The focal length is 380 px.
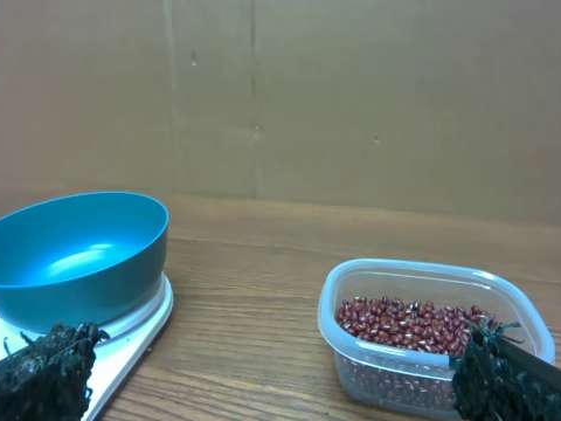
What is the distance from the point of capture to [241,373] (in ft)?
1.054

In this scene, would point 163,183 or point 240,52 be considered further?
point 163,183

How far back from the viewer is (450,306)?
335mm

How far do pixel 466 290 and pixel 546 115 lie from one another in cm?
34.6

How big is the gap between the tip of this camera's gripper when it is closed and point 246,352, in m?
0.267

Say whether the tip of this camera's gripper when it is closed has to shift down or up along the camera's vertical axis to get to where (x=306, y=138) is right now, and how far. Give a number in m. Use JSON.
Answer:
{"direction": "up", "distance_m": 0.149}

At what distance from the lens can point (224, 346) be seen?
34.9 centimetres

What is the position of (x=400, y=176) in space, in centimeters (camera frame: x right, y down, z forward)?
(18.9, -5.4, 59.8)

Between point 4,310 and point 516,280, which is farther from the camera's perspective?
point 516,280

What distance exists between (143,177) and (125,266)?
437 millimetres

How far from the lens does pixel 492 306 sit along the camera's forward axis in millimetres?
318

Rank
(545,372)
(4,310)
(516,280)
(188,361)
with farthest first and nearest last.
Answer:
(516,280)
(188,361)
(4,310)
(545,372)

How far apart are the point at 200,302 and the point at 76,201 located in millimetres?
170

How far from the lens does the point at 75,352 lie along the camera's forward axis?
8.8 cm

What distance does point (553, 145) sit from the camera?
0.533 m

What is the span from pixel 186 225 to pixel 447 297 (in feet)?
1.237

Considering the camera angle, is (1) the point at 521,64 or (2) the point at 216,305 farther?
(1) the point at 521,64

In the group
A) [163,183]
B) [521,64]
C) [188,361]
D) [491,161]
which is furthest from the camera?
[163,183]

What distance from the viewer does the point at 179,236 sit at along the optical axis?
0.540 metres

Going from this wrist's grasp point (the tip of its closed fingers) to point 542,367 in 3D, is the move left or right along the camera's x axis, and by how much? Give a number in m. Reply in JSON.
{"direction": "right", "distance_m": 0.051}

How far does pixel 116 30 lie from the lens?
60.6 centimetres

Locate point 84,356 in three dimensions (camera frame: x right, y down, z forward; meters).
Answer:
(-0.048, 0.036, 0.092)

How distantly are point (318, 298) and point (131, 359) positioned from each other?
0.194 m

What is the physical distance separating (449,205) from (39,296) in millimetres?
553

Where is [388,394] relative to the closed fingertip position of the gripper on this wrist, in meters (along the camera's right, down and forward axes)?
(0.078, 0.098, 0.177)

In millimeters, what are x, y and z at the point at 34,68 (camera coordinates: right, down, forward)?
(-433, -250, 660)

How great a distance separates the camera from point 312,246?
1.689 feet
